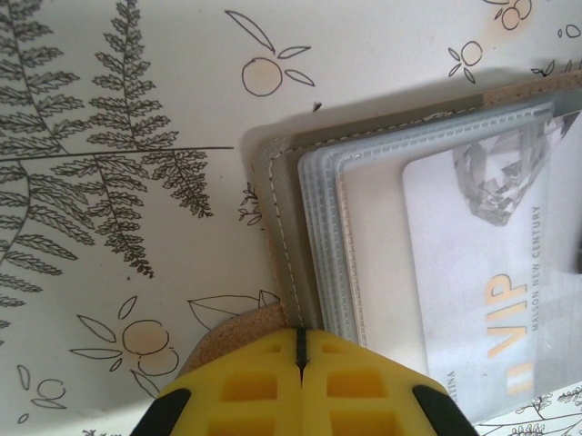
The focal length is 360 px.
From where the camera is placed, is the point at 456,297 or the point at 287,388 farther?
the point at 456,297

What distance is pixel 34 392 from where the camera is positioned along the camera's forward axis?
82 mm

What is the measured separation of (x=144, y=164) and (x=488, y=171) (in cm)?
7.7

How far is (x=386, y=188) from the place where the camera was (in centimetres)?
7.9

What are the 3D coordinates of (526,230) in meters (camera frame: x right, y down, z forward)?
(0.059, 0.003, 0.089)

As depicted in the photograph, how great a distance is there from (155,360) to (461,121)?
0.305ft

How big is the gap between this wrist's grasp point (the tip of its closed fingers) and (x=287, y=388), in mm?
31

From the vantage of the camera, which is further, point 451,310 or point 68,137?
point 451,310

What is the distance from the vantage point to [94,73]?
0.218 feet

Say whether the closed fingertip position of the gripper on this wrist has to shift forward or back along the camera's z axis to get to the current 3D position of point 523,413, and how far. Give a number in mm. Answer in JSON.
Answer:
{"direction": "forward", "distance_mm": 44}

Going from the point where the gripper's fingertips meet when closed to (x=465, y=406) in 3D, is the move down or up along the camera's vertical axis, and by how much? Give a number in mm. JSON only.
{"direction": "down", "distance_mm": 22}

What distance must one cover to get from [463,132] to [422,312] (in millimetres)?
45

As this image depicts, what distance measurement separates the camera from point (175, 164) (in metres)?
0.075

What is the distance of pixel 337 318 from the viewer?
3.43 inches

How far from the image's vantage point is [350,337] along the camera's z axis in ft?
0.291

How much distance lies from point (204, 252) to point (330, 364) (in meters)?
0.038

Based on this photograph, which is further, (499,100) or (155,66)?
(499,100)

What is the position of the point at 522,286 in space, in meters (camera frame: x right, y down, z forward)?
(0.062, 0.018, 0.095)

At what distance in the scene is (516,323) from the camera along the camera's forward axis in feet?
0.324

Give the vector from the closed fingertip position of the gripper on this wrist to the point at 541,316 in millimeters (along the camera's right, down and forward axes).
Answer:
(69, -6, 6)

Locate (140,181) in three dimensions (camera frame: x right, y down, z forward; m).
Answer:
(-0.032, -0.008, 0.074)

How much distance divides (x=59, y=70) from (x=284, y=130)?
4.4 centimetres

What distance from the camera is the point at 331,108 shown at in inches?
3.17

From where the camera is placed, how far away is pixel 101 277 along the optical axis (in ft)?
0.257

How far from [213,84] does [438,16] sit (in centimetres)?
5.4
